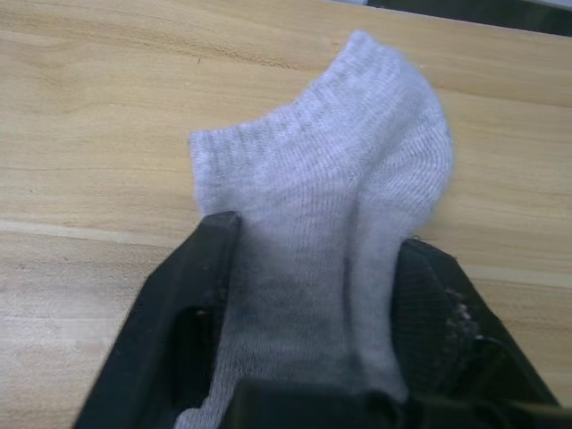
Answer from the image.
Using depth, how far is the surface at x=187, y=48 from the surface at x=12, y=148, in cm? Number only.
6.9

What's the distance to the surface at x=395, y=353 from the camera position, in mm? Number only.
82

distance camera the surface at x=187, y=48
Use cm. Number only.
13.1

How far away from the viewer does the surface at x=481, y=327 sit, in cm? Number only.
6.4

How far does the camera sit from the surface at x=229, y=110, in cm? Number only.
12.3

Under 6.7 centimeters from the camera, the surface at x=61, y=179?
No.

